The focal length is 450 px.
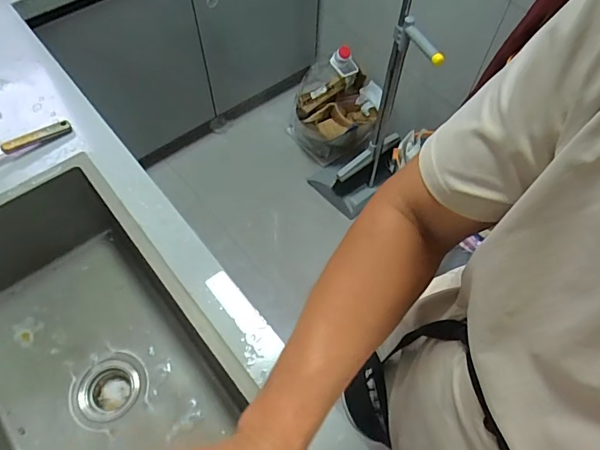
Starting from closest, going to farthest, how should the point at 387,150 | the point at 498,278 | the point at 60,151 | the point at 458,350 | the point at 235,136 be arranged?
1. the point at 498,278
2. the point at 458,350
3. the point at 60,151
4. the point at 387,150
5. the point at 235,136

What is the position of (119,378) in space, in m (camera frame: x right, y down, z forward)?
(-0.350, 0.298, 0.867)

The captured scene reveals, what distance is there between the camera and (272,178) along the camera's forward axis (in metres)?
1.952

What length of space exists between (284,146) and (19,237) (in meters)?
1.240

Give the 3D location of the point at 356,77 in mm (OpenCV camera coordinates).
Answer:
(225, -588, 1779)

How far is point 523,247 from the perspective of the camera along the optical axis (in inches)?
11.94

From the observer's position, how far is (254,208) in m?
1.915

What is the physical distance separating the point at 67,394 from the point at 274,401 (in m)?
0.632

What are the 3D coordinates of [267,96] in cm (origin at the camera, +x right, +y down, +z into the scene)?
(-15.2, -59.9, 208.6)

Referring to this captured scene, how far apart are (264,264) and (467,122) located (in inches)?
61.71

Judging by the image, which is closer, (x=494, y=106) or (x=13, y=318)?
(x=494, y=106)

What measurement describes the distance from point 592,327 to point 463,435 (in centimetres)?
20.0

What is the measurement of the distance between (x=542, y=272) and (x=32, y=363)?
88.9cm

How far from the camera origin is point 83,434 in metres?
0.797

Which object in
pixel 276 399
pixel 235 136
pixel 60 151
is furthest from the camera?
pixel 235 136

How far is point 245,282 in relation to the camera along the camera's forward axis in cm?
177.1

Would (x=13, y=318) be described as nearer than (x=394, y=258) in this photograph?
No

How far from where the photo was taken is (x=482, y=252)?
0.336 m

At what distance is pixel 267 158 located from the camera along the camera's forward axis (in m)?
1.937

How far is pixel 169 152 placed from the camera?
1916 mm

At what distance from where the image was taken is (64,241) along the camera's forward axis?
0.963 meters

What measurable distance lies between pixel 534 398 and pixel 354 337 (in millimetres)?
138

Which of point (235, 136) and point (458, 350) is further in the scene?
point (235, 136)
